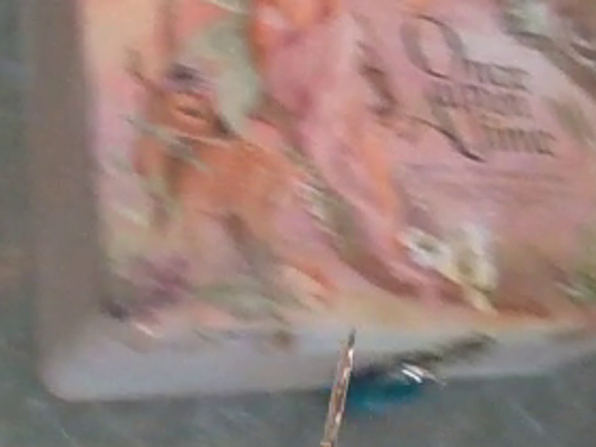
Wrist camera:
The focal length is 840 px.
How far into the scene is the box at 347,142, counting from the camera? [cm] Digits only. 27.2
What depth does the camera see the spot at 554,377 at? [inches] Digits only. 15.6
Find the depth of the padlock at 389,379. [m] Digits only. 0.296
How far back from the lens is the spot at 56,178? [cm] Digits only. 27.6
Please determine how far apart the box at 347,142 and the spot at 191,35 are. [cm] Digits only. 5.9
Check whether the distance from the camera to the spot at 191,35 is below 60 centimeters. Yes.
